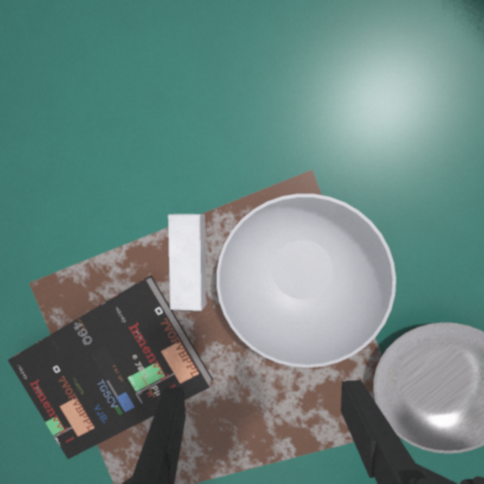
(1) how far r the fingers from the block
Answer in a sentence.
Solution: The gap from the gripper tips to the block is around 11.7 inches.
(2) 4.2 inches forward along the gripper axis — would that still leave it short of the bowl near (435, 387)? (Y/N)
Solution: Y
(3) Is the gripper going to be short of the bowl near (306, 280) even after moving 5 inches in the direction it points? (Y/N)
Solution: Y
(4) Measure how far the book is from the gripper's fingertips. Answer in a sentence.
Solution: The gap between the jaw tips and the book is about 14.9 inches.
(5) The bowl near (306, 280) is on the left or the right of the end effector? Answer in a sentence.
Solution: Compared with the jaws, the bowl near (306, 280) is off to the right.
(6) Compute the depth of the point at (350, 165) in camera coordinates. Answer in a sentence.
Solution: From the viewpoint of this photo, the point at (350, 165) is 16.5 inches away.
